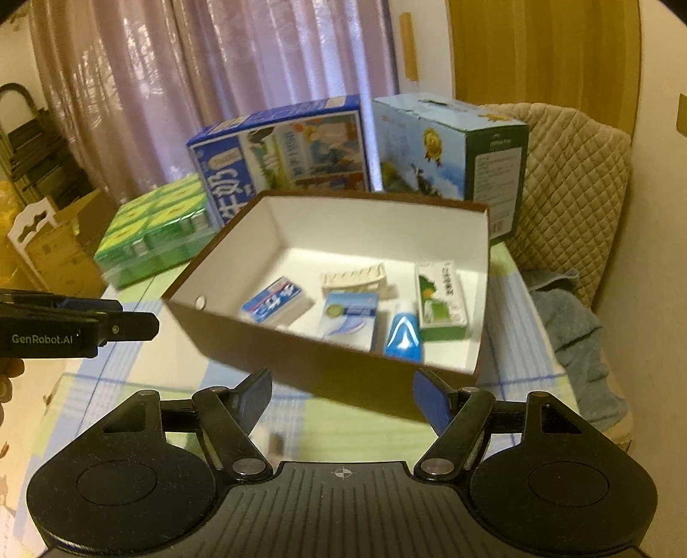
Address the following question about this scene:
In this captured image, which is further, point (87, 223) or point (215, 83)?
point (215, 83)

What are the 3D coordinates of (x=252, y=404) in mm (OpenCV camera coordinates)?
(-32, 38, 106)

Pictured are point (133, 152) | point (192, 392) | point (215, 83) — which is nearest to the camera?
point (192, 392)

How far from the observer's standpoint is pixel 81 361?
1.427ft

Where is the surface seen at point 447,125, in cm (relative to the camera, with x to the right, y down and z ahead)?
(13.5, -22.2, 36.0)

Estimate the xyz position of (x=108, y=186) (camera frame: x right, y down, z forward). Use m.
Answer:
(-1.343, -0.635, 1.402)

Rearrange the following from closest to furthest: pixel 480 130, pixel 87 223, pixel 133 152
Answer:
pixel 480 130, pixel 87 223, pixel 133 152

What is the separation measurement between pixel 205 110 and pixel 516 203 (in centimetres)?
129.9

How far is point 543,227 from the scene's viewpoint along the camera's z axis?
1.988 ft

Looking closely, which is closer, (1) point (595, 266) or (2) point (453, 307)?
(2) point (453, 307)

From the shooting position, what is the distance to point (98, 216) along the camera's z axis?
0.96m

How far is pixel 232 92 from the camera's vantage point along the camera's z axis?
1.13m

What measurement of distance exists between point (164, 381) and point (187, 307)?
0.532 feet

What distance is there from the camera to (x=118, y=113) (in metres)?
1.12

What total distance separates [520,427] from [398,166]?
539 mm

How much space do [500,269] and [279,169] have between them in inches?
14.69

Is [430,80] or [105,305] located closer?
[105,305]

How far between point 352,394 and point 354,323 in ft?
0.28

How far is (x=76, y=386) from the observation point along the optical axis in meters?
0.40

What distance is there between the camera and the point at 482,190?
15.73 inches

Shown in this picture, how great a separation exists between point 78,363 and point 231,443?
0.60m

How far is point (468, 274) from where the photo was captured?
446 millimetres

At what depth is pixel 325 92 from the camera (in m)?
1.15
